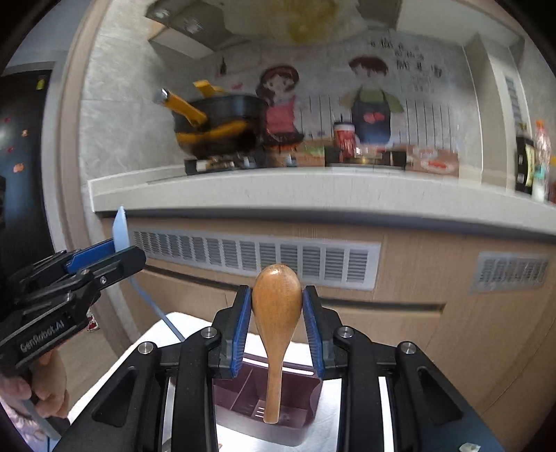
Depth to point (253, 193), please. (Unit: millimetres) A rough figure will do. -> 315
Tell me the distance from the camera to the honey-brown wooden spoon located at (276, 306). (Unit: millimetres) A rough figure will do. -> 117
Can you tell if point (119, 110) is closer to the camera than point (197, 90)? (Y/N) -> Y
